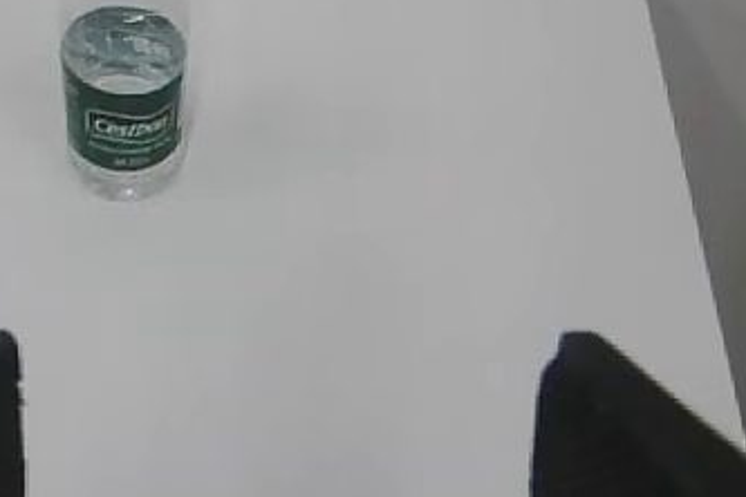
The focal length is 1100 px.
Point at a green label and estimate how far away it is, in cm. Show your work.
Location: (124, 133)
Opposite edges: (69, 117), (180, 126)
Apparent span = sqrt((180 - 69)**2 + (126 - 117)**2) = 111 px
True span ~ 5.3 cm
Distance = focal length * true span / apparent span = 1100 * 5.3 / 111 = 52.5 cm
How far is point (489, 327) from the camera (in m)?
0.523
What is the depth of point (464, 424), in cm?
48.7
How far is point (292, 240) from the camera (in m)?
0.545
